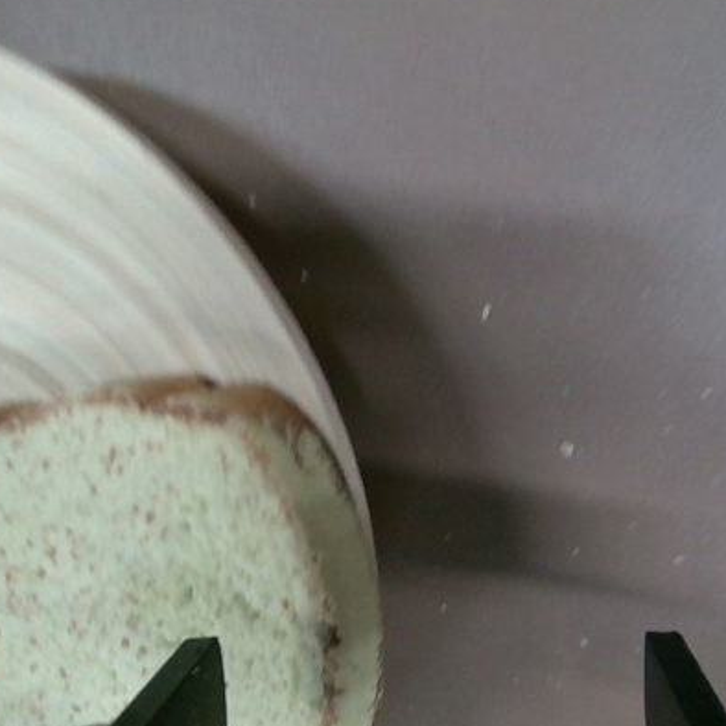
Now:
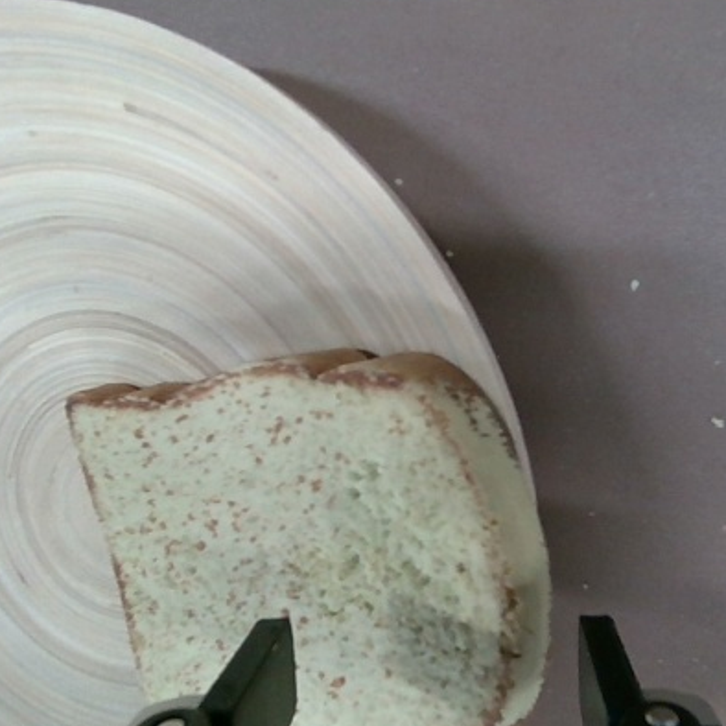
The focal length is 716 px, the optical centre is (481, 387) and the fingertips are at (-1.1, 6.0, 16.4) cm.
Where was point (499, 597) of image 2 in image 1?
[320, 633]
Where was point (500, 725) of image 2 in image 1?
out of view
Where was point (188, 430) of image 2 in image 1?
[24, 456]
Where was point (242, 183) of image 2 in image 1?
[76, 201]
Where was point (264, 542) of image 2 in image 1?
[102, 571]
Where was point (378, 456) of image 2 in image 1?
[206, 490]
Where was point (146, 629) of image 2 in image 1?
out of view
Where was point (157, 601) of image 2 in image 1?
out of view
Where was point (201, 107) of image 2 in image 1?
[26, 121]
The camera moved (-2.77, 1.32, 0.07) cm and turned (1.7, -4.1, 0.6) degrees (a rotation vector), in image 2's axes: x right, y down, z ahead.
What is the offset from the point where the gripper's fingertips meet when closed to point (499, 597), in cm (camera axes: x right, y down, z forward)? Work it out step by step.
In image 1: (320, 633)
Lens distortion: small
With the camera's turn undone = (320, 633) rotated by (-1.7, 4.1, -0.6) degrees = (374, 655)
Disparity in x = 374 − 499 = -125 px
Pixels from centre = 374 − 481 = -107 px
Depth = (focal length × move right − pixels from centre × move ahead) / disparity = (716 × (-2.77) − (-107) × 0.07) / (-125) = (-1983.32 − (-7.49)) / (-125) = -1975.83 / (-125) = 15.8 cm
Right of the camera = (x − centre x) × depth / focal length = (499 − 481) × 15.8 / 716 = 0.4 cm
Down from the camera = (y − centre y) × depth / focal length = (597 − 387) × 15.8 / 716 = 4.6 cm
From the fingertips = (right, down, depth) − fingertips = (0.4, 4.6, 15.8) − (-1.1, 6.0, 16.4) = (1.5, -1.4, -0.6) cm
Between the fingers? maybe
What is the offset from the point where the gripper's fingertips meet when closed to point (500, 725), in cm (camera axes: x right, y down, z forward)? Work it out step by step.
In image 1: out of view, so can't triangulate
Depth ≈ 16.6 cm
Right of the camera = (x − centre x) × depth / focal length = (500 − 481) × 16.6 / 716 = 0.4 cm
Down from the camera = (y − centre y) × depth / focal length = (725 − 387) × 16.6 / 716 = 7.8 cm
From the fingertips = (right, down, depth) − fingertips = (0.4, 7.8, 16.6) − (-1.1, 6.0, 16.4) = (1.5, 1.8, 0.2) cm
Between the fingers? no
